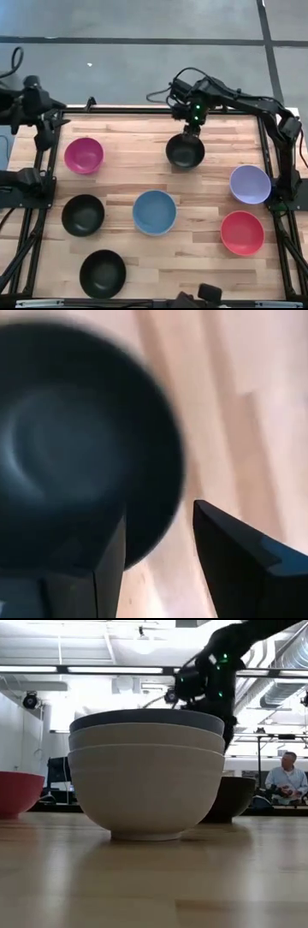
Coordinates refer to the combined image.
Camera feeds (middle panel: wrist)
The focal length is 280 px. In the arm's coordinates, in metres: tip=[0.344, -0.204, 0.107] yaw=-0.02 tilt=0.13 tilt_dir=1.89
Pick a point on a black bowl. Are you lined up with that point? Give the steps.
Black bowl: pixel (42, 446)
Going straight down, the gripper lands at: (158, 469)
Error right in the picture ≈ -0.085 m
Error up in the picture ≈ 0.009 m
Picture right, in the arm's axes = (cos(yaw), sin(yaw)) = (cos(-0.02), sin(-0.02)) = (1.000, -0.020)
Picture up, in the arm's axes = (-sin(yaw), cos(yaw)) = (0.020, 1.000)
Move = error right · picture right + error up · picture up = -0.085 · (1.000, -0.020) + 0.009 · (0.020, 1.000) = (-0.085, 0.011) m
New position = tip + move = (0.344, -0.204) + (-0.085, 0.011) = (0.259, -0.193) m
Length of the move = √((-0.085)² + 0.011²) = 0.086 m
Lined up (within 0.02 m)? 0.086 ≥ 0.02, so no
